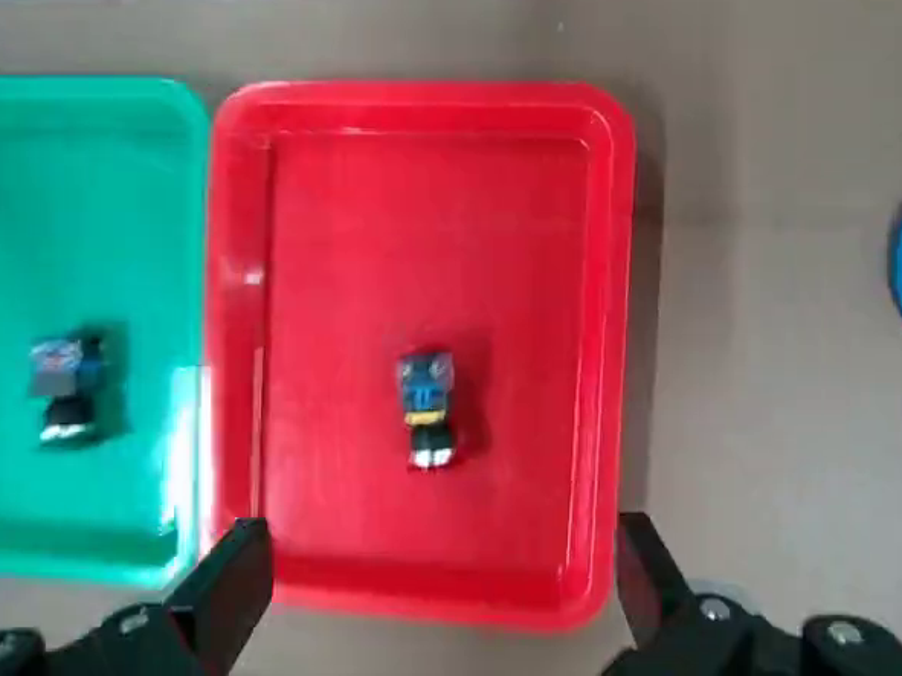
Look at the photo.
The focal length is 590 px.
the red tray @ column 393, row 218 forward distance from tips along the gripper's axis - 24.7 centimetres
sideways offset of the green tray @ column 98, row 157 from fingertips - 26.0 centimetres to the left
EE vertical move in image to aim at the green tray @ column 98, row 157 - up
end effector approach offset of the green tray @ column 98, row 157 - 27.0 centimetres
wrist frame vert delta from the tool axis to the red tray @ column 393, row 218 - 8.8 centimetres up
